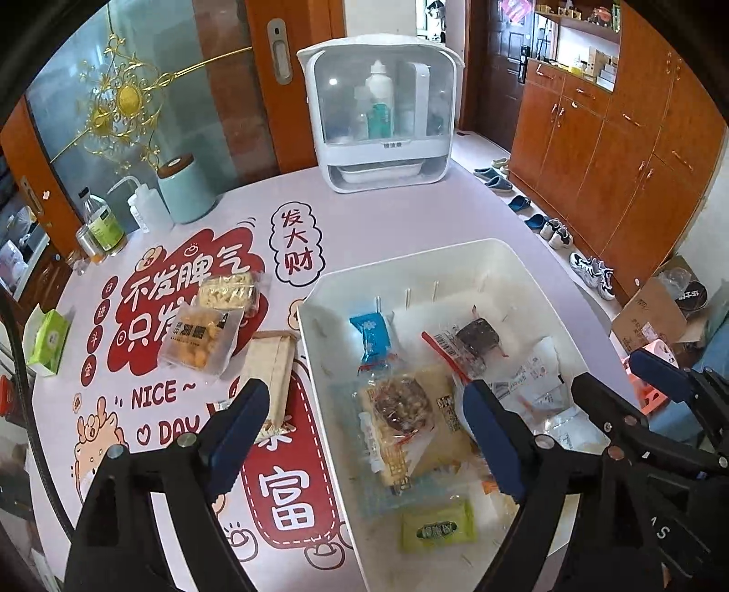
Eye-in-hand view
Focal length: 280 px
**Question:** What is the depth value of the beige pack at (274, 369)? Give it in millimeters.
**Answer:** ~287mm

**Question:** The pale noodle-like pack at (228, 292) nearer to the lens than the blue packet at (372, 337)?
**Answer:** no

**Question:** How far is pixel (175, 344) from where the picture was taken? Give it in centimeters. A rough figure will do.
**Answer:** ~28cm

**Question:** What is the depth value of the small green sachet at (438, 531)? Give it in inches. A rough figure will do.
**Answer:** ~7in

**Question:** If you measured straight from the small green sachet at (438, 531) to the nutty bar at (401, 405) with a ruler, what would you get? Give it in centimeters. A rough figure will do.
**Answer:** ~13cm

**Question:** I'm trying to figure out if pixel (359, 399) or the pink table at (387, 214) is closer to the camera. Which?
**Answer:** pixel (359, 399)

